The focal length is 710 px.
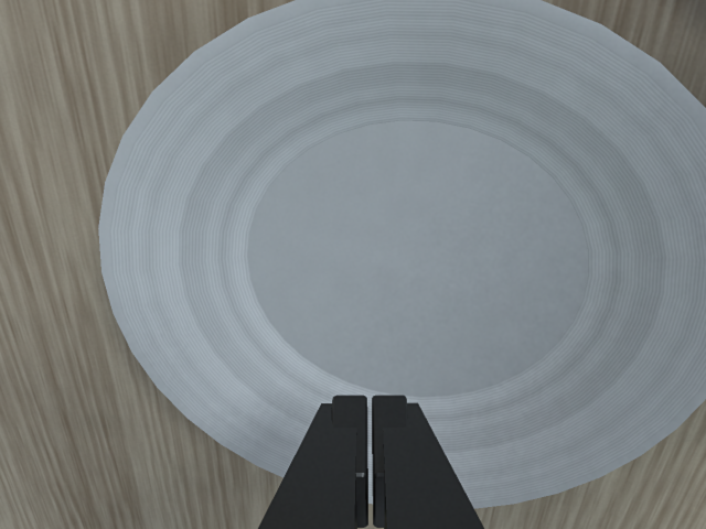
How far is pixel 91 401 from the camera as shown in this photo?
0.264 m

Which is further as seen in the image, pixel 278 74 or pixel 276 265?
pixel 276 265

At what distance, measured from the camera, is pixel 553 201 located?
0.187 metres

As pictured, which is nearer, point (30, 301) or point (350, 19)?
point (350, 19)

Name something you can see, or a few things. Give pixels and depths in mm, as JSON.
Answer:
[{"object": "plate", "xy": [419, 236], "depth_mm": 198}]

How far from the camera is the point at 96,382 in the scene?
0.844 feet

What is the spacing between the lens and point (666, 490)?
9.95 inches

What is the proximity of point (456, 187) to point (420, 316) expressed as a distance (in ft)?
0.150

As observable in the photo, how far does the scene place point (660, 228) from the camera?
7.01 inches

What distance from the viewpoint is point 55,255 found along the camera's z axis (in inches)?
8.84

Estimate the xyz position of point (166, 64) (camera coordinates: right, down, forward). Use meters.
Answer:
(-0.048, -0.052, 0.183)

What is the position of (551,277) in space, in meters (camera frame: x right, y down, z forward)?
(0.056, 0.004, 0.201)

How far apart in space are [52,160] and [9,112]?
1.7 cm

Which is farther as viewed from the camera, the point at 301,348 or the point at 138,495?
the point at 138,495

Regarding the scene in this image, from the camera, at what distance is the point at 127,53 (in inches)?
7.17

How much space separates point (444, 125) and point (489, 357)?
0.262 ft

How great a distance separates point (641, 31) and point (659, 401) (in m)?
0.104

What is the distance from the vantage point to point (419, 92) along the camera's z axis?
6.67 inches
